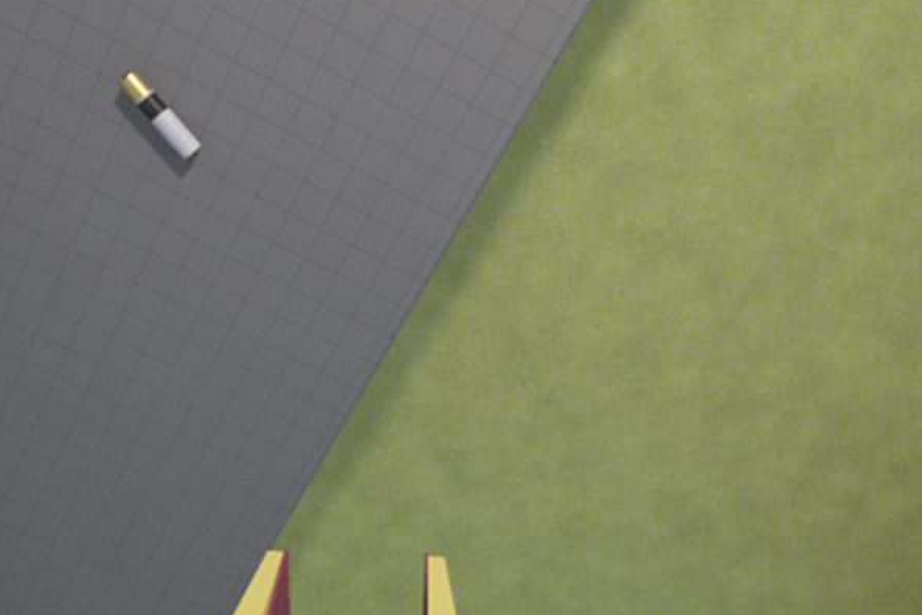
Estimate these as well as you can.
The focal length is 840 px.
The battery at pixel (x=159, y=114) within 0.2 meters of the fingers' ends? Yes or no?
no
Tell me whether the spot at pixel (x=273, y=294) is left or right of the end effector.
left
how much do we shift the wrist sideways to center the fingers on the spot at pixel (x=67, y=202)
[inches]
left by 6.6 inches
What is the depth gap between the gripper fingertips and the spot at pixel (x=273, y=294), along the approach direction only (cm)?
28.7 centimeters
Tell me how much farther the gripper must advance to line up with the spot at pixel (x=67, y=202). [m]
0.285 meters
